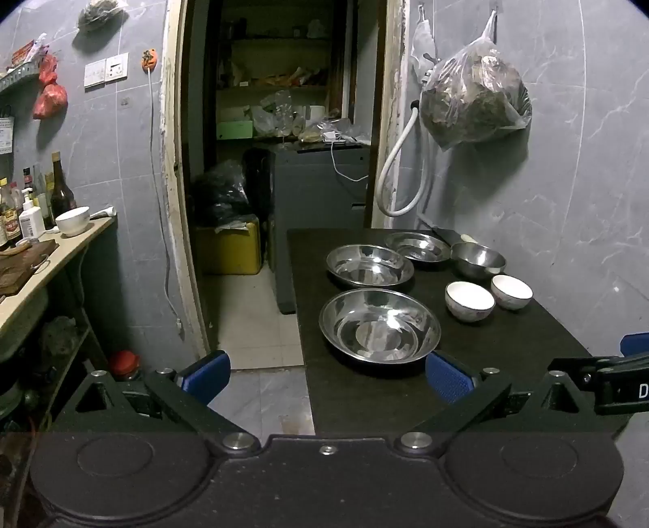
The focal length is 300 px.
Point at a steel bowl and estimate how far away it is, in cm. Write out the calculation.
Position in the image: (381, 327)
Edges: (319, 321), (440, 331)
Span in pixels = sqrt((440 - 319)**2 + (331 - 321)**2) = 121 px
Physical span ~ 16.5 cm
Distance from the camera = focal length * physical span / span in pixels = 300 * 16.5 / 121 = 40.9 cm
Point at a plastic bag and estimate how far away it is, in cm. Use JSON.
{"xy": [474, 96], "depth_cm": 48.5}
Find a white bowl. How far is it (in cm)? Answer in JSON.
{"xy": [469, 301], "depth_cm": 46.5}
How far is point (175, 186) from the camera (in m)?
0.876
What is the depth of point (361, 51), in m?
1.510
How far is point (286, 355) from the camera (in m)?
1.409
